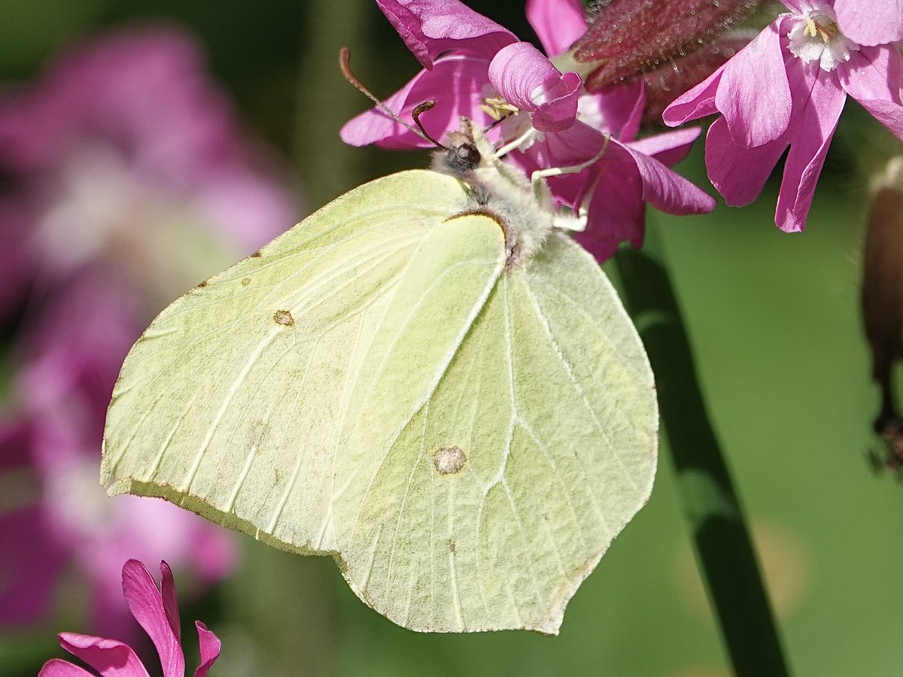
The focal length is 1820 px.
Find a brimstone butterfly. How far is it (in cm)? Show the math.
Location: (403, 396)
Endpoints: (119, 378), (656, 419)
Apparent size = √((656 − 119)² + (419 − 378)²) = 539 px
Real size ≈ 3.6 cm
Distance from the camera = focal length × real size ÷ apparent size = 1820 × 3.6 ÷ 539 = 12.2 cm
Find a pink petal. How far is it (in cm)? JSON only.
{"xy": [807, 153], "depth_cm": 10.9}
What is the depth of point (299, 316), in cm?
12.2
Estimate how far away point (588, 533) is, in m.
0.12
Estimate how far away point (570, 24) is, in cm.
11.8
